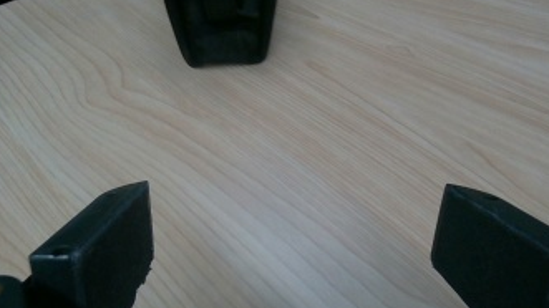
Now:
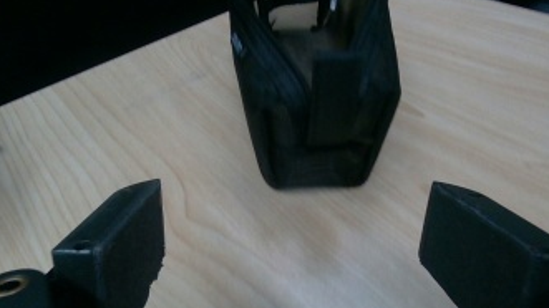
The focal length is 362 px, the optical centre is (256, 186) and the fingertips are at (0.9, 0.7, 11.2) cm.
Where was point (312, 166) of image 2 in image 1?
[219, 43]
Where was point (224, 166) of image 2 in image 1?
[155, 54]
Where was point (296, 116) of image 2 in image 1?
out of view
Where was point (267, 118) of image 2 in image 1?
out of view
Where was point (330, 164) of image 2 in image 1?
[232, 41]
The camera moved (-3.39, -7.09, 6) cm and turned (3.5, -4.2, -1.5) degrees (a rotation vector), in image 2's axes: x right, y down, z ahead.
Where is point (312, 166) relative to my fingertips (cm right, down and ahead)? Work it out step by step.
Same point in image 1: (219, 43)
Lens distortion: small
Without the rotation = (219, 43) rotated by (-3.5, 4.2, 1.5) degrees = (250, 68)
Disparity in y = 68 - 166 = -98 px
Pixels from centre = 68 - 186 = -118 px
Depth = (focal length × move down - pixels from centre × move ahead) / disparity = (362 × (-7.09) - (-118) × 6) / (-98) = (-2566.58 - (-708)) / (-98) = -1858.58 / (-98) = 19.0 cm
Right of the camera = (x - centre x) × depth / focal length = (312 - 256) × 19.0 / 362 = 2.9 cm
Down from the camera = (y - centre y) × depth / focal length = (166 - 186) × 19.0 / 362 = -1.0 cm
From the fingertips = (right, down, depth) - fingertips = (2.9, -1.0, 19.0) - (0.9, 0.7, 11.2) = (2.0, -1.7, 7.8) cm
Between the fingers? no
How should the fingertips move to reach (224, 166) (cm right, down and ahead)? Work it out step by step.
Same point in image 1: (155, 54)
Lens distortion: small
Without the rotation = (155, 54) rotated by (-3.5, 4.2, 1.5) degrees = (188, 78)
Disparity in y = 78 - 166 = -88 px
Pixels from centre = 78 - 186 = -108 px
Depth = (focal length × move down - pixels from centre × move ahead) / disparity = (362 × (-7.09) - (-108) × 6) / (-88) = (-2566.58 - (-648)) / (-88) = -1918.58 / (-88) = 21.8 cm
Right of the camera = (x - centre x) × depth / focal length = (224 - 256) × 21.8 / 362 = -1.9 cm
Down from the camera = (y - centre y) × depth / focal length = (166 - 186) × 21.8 / 362 = -1.2 cm
From the fingertips = (right, down, depth) - fingertips = (-1.9, -1.2, 21.8) - (0.9, 0.7, 11.2) = (-2.8, -1.9, 10.6) cm
Between the fingers? no
